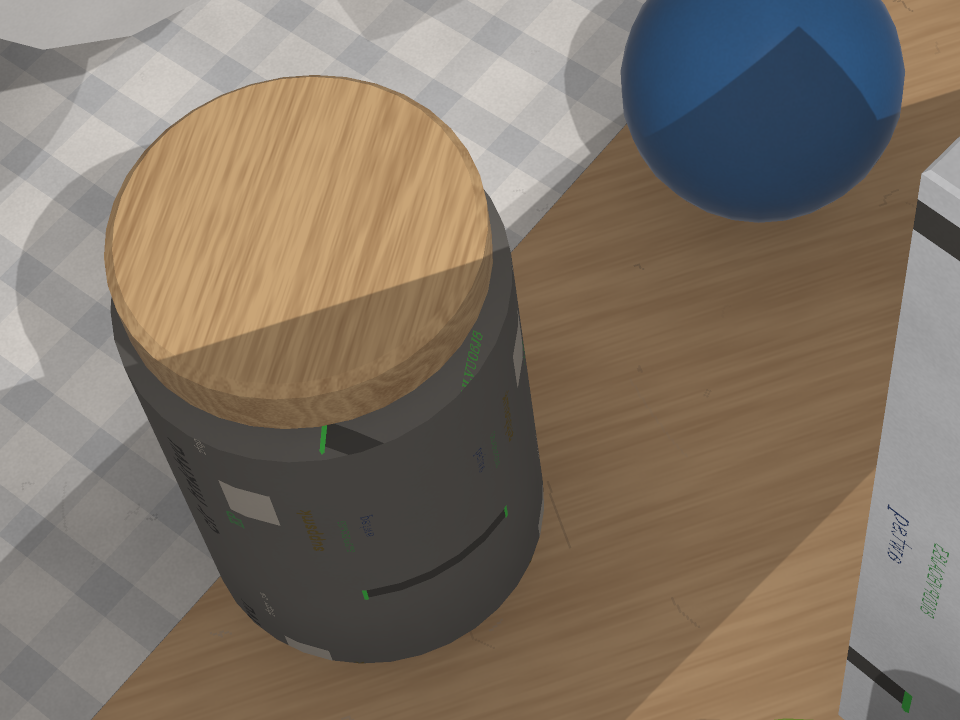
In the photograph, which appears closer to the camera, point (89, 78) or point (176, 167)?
point (176, 167)

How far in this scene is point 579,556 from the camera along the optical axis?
1.605 ft

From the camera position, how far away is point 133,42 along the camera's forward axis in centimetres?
57.6

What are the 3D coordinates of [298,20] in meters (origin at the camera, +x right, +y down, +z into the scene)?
(-0.049, -0.091, 0.575)

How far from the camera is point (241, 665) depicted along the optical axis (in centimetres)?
48.3

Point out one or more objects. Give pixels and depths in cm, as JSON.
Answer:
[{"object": "ball", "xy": [762, 100], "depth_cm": 47.8}]

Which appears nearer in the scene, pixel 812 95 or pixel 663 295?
pixel 812 95

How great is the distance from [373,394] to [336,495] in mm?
30

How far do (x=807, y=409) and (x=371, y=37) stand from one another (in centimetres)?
15.8

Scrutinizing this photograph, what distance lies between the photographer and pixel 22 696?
0.484 meters

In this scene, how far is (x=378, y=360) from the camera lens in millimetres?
377

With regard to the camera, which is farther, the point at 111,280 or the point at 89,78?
the point at 89,78

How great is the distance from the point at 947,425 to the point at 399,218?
0.110 metres

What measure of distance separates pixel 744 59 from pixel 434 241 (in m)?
0.121

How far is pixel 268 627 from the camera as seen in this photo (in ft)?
1.559

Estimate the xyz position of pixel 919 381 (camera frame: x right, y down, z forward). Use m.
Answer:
(0.068, 0.003, 0.331)

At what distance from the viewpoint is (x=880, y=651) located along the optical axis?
420mm

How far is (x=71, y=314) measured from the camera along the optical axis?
1.752 feet
